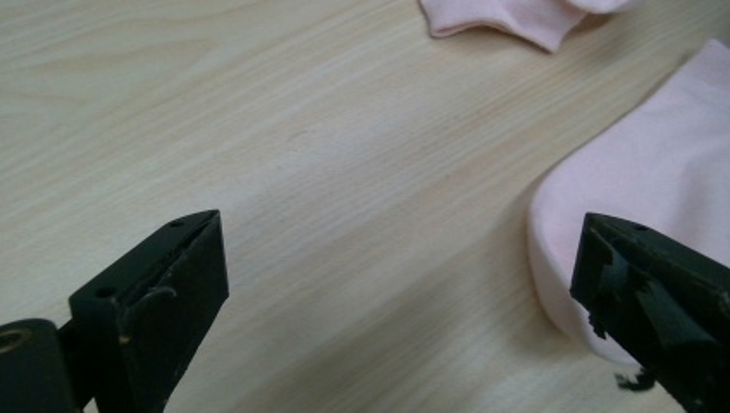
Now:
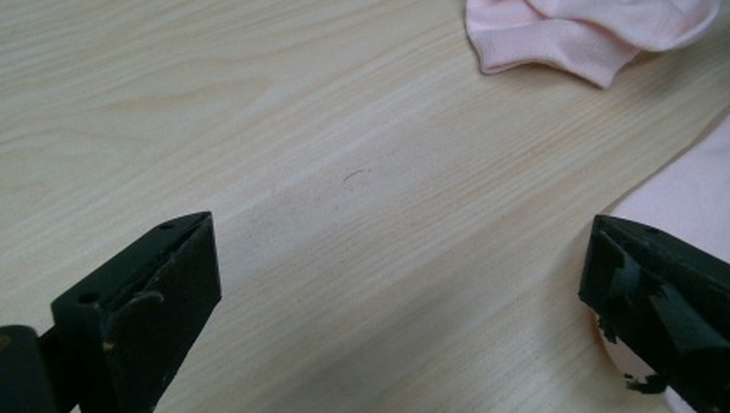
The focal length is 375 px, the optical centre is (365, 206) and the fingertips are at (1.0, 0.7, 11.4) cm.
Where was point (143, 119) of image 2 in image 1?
[79, 79]
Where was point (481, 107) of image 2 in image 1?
[429, 70]
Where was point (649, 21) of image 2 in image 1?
out of view
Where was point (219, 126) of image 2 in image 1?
[160, 87]
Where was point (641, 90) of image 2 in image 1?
[588, 55]
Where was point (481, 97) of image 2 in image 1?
[429, 60]
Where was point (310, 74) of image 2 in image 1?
[256, 36]
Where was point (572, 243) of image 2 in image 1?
[514, 202]
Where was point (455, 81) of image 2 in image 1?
[404, 44]
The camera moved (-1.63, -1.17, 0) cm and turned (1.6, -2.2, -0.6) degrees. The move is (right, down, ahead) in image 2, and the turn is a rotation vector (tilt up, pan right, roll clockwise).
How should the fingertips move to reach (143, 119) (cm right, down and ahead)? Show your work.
Same point in image 1: (79, 79)
Lens distortion: small
Without the rotation = (79, 79) rotated by (-1.6, 2.2, 0.6) degrees = (105, 91)
Parallax in x = 105 − 143 = -38 px
Pixels from centre = 105 − 365 = -260 px
Depth = (focal length × move right − pixels from centre × move ahead) / parallax = (375 × (-1.63) − (-260) × 0) / (-38) = (-611.25 − 0) / (-38) = -611.25 / (-38) = 16.1 cm
Right of the camera = (x − centre x) × depth / focal length = (143 − 365) × 16.1 / 375 = -9.5 cm
Down from the camera = (y − centre y) × depth / focal length = (119 − 206) × 16.1 / 375 = -3.7 cm
From the fingertips = (right, down, depth) − fingertips = (-9.5, -3.7, 16.1) − (1.0, 0.7, 11.4) = (-10.5, -4.4, 4.7) cm
Between the fingers? no
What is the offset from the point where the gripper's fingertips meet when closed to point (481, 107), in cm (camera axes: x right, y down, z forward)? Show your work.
Same point in image 1: (429, 70)
Lens distortion: small
Without the rotation = (429, 70) rotated by (-1.6, 2.2, 0.6) degrees = (445, 82)
Parallax in x = 445 − 481 = -36 px
Pixels from centre = 445 − 365 = 80 px
Depth = (focal length × move right − pixels from centre × move ahead) / parallax = (375 × (-1.63) − 80 × 0) / (-36) = (-611.25 − 0) / (-36) = -611.25 / (-36) = 17.0 cm
Right of the camera = (x − centre x) × depth / focal length = (481 − 365) × 17.0 / 375 = 5.3 cm
Down from the camera = (y − centre y) × depth / focal length = (107 − 206) × 17.0 / 375 = -4.5 cm
From the fingertips = (right, down, depth) − fingertips = (5.3, -4.5, 17.0) − (1.0, 0.7, 11.4) = (4.3, -5.2, 5.6) cm
Between the fingers? no
